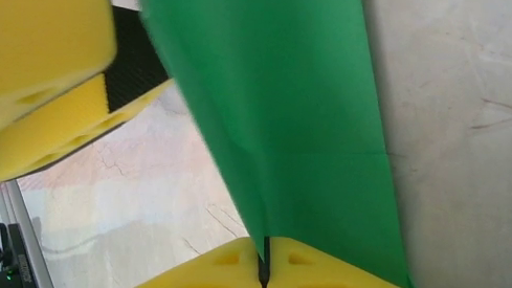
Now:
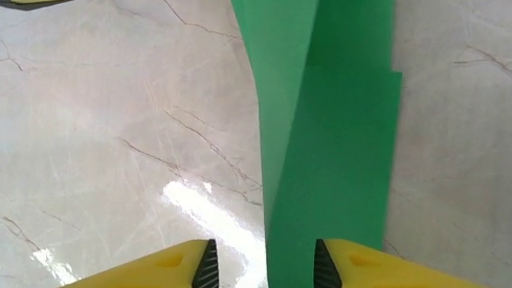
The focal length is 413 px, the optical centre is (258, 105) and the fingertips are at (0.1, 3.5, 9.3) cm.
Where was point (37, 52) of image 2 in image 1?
[128, 157]
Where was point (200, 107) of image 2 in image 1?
[230, 206]
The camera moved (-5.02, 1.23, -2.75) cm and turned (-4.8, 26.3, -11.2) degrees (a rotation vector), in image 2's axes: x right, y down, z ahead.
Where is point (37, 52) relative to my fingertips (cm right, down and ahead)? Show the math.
Match in image 1: (128, 157)
Lens distortion: small
Without the rotation = (128, 157) rotated by (4.8, -26.3, 11.2) degrees = (-142, 76)
Disparity in x = -142 − 37 = -179 px
Pixels from centre = -142 − 258 = -400 px
Depth = (focal length × move right − pixels from centre × move ahead) ÷ disparity = (413 × (-5.02) − (-400) × (-2.75)) ÷ (-179) = (-2073.26 − 1100) ÷ (-179) = -3173.26 ÷ (-179) = 17.7 cm
Right of the camera = (x − centre x) × depth ÷ focal length = (37 − 258) × 17.7 ÷ 413 = -9.5 cm
Down from the camera = (y − centre y) × depth ÷ focal length = (52 − 105) × 17.7 ÷ 413 = -2.3 cm
From the fingertips = (right, down, depth) − fingertips = (-9.5, -2.3, 17.7) − (0.1, 3.5, 9.3) = (-9.6, -5.8, 8.4) cm
Between the fingers? no
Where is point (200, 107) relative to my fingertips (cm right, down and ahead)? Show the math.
Match in image 1: (230, 206)
Lens distortion: small
Without the rotation = (230, 206) rotated by (4.8, -26.3, 11.2) degrees = (1, 154)
Disparity in x = 1 − 200 = -199 px
Pixels from centre = 1 − 258 = -257 px
Depth = (focal length × move right − pixels from centre × move ahead) ÷ disparity = (413 × (-5.02) − (-257) × (-2.75)) ÷ (-199) = (-2073.26 − 706.75) ÷ (-199) = -2780.01 ÷ (-199) = 14.0 cm
Right of the camera = (x − centre x) × depth ÷ focal length = (200 − 258) × 14.0 ÷ 413 = -2.0 cm
Down from the camera = (y − centre y) × depth ÷ focal length = (107 − 105) × 14.0 ÷ 413 = 0.1 cm
From the fingertips = (right, down, depth) − fingertips = (-2.0, 0.1, 14.0) − (0.1, 3.5, 9.3) = (-2.1, -3.4, 4.7) cm
Between the fingers? no
